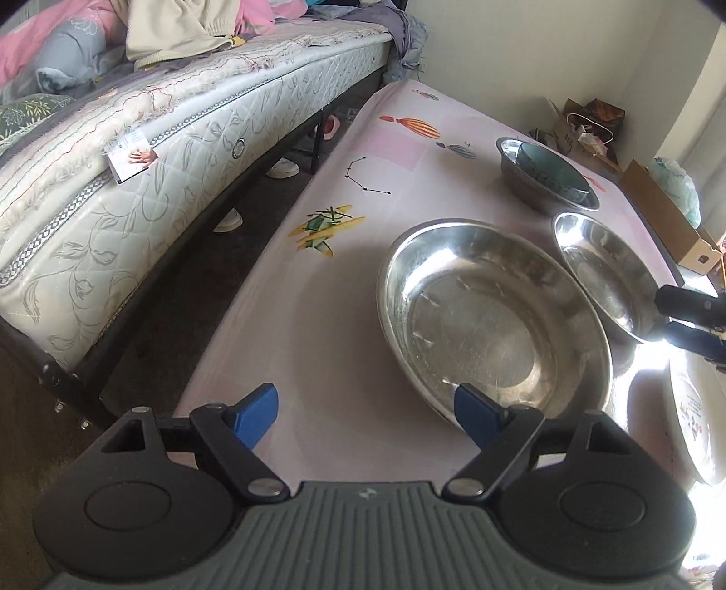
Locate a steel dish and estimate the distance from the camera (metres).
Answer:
(495, 313), 0.264 metres

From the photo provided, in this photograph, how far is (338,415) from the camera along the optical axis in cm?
19.4

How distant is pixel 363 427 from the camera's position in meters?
0.192

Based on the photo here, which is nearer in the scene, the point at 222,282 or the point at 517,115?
the point at 222,282

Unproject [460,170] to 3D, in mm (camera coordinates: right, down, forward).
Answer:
(126, -185, 412)

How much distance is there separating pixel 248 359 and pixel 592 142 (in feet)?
5.991

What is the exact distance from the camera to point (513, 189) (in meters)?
0.403

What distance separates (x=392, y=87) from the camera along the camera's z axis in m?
0.600

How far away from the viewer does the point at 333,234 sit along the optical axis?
28.0 cm

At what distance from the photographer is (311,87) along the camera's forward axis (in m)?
0.783

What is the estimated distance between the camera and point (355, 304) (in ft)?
0.800

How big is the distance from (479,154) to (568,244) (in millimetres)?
213

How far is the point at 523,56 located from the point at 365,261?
193.7 centimetres

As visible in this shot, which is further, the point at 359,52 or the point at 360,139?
the point at 359,52

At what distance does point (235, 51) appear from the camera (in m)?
0.479

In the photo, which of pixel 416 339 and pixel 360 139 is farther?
pixel 360 139

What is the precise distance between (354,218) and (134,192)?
31.8 centimetres

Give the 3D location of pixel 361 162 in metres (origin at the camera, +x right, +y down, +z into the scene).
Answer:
(-0.006, -0.167, 0.360)
